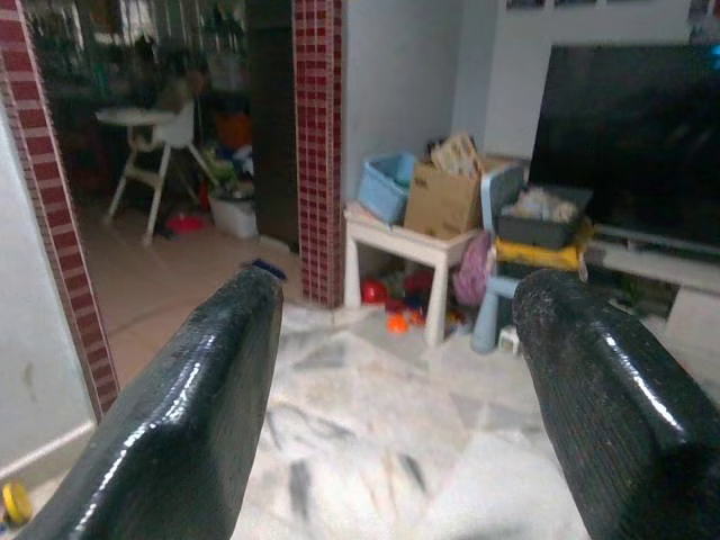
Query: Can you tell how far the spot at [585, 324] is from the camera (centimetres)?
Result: 7.4cm.
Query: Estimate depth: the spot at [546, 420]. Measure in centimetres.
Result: 8.7cm.
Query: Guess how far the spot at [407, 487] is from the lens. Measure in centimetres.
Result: 109.2cm.
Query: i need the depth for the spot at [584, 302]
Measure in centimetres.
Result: 8.0cm.
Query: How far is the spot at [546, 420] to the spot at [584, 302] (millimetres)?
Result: 25mm.
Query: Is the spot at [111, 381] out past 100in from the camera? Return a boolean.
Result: False
